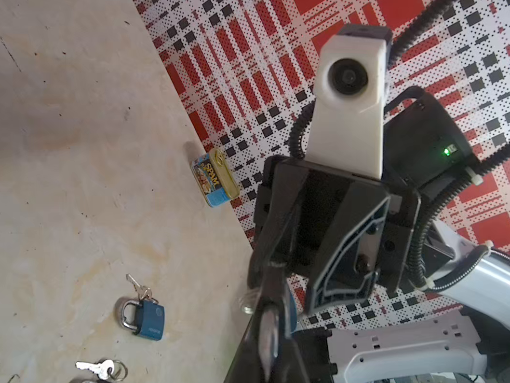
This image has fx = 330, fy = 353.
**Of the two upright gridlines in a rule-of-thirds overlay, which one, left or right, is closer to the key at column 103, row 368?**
Left.

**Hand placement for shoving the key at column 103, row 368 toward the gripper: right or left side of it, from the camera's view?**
Left.

